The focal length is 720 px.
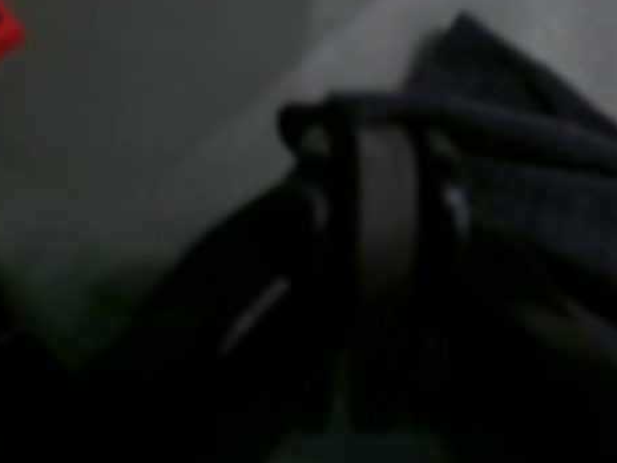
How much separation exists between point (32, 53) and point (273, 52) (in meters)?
0.07

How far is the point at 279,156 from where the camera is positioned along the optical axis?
200mm

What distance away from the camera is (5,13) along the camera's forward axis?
0.20m

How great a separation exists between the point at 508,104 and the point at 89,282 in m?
0.12

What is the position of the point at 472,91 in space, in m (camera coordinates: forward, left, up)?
(0.199, -0.046, 0.039)

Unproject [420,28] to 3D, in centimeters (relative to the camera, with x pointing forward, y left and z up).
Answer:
(21.1, -3.4, 6.0)

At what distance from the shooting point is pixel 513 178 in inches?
7.03

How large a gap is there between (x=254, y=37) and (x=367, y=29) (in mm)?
33

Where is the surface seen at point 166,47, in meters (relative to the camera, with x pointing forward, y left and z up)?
(0.206, 0.039, 0.052)

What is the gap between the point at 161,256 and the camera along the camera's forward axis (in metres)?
0.19

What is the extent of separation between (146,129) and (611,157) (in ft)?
0.41

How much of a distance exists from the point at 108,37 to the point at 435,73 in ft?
0.30

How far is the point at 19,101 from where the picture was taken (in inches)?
7.88

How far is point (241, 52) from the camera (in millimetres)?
207

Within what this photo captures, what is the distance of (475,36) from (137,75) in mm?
96

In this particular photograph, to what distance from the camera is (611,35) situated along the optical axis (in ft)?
0.70

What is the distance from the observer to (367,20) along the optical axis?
0.691 feet

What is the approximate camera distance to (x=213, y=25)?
208 mm
